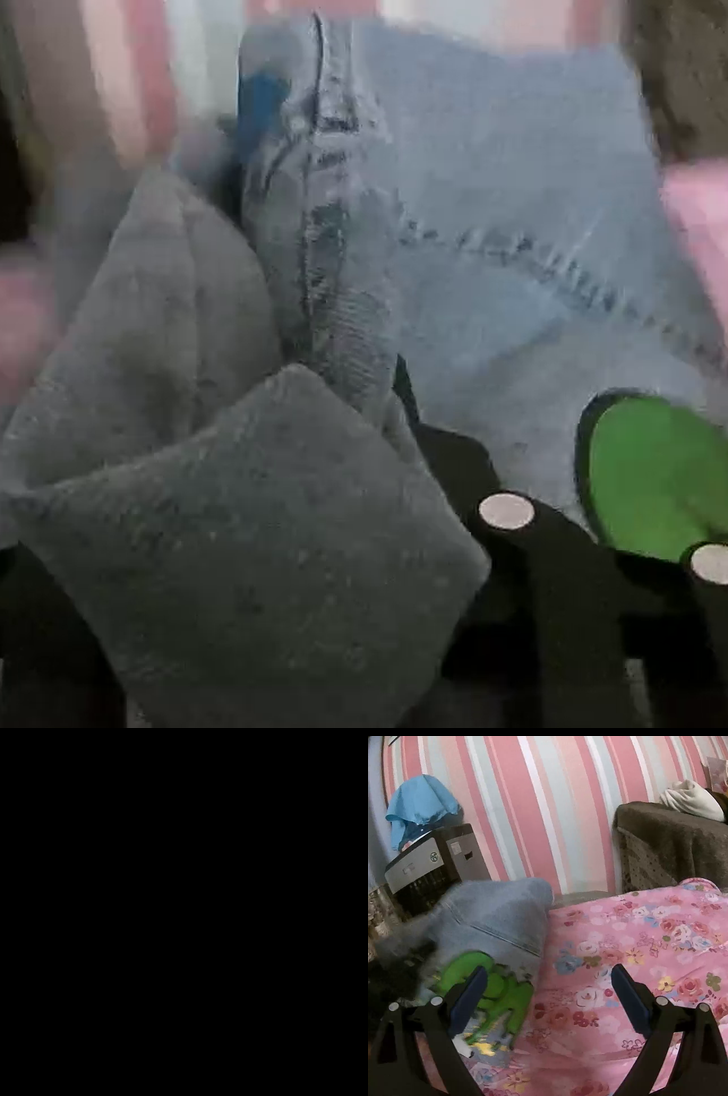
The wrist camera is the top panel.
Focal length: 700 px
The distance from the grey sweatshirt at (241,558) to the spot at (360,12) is 75.4 centimetres.
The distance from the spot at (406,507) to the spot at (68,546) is 3.6 centimetres.
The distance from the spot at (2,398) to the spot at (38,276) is 8.0 centimetres.
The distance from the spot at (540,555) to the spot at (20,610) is 5.8 centimetres.
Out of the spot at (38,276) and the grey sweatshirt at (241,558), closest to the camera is the grey sweatshirt at (241,558).
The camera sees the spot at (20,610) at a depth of 6.7 centimetres.
